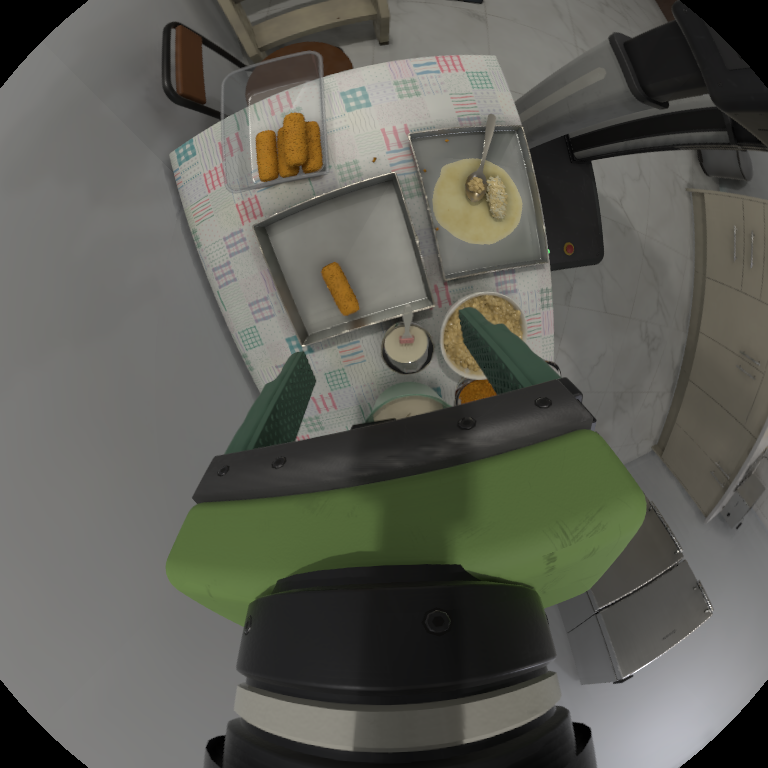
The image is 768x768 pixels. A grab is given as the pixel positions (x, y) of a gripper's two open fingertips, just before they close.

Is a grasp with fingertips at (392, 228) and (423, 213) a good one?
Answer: Yes

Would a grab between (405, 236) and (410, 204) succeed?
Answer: No

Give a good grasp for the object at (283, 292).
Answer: [[263, 270], [287, 260]]

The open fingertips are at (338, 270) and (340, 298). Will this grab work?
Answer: No

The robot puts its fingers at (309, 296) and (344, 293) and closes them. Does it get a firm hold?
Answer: No

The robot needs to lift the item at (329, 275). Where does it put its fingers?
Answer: [[326, 294], [356, 280]]

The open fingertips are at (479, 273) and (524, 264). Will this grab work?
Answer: No

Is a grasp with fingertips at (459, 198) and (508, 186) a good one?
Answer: Yes

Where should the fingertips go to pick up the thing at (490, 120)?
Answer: [[461, 194], [509, 191]]

